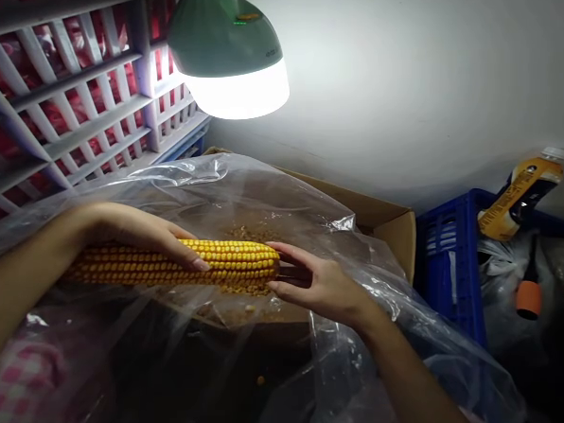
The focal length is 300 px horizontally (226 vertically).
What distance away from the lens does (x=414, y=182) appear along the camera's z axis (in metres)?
0.600

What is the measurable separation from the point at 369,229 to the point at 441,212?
0.189 meters

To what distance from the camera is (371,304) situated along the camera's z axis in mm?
306

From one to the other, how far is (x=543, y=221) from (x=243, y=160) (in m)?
0.630

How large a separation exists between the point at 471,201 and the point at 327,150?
1.001ft

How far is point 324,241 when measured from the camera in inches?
23.92

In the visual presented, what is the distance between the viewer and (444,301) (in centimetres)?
50.4

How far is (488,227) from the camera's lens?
0.492 m

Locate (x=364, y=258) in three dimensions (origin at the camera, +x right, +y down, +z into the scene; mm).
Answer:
(152, 108, 564)

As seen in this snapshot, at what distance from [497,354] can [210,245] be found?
1.533 feet

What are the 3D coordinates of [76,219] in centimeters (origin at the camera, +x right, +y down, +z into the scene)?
(-15.8, 0.4, 25.8)

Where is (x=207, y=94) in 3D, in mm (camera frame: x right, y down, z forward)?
(-77, -158, 286)

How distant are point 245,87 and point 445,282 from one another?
1.681 ft

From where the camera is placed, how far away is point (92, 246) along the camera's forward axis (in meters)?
0.290

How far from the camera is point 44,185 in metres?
0.272

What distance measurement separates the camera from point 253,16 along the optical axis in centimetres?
20.4

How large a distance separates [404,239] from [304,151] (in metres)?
0.313

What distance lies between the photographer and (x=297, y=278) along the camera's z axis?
0.370 meters
